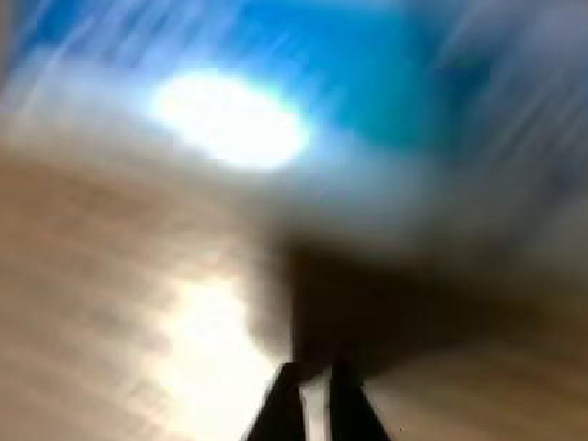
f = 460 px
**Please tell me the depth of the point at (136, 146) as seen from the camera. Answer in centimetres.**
I'd estimate 9.2 cm.

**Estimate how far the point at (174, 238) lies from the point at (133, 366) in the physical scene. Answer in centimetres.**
Just about 3.3 cm.

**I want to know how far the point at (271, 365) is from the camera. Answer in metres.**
The depth is 0.101 m.

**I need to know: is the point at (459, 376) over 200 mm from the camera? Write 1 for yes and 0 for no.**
0

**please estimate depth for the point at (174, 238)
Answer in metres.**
I'd estimate 0.096 m.

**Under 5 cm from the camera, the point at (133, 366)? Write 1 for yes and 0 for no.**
0

